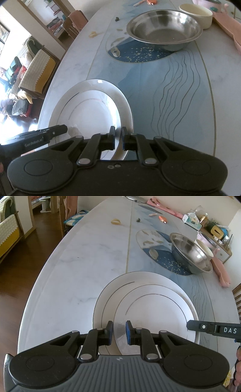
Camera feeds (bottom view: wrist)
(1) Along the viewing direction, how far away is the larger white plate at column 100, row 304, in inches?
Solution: 6.3 in
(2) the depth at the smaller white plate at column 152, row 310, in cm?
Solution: 18.5 cm
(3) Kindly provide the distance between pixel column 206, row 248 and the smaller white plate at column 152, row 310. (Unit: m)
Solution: 0.478 m
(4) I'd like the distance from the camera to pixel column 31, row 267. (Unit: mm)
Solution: 1024 mm
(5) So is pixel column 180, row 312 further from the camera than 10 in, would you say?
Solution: no
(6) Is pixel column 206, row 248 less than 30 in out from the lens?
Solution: yes
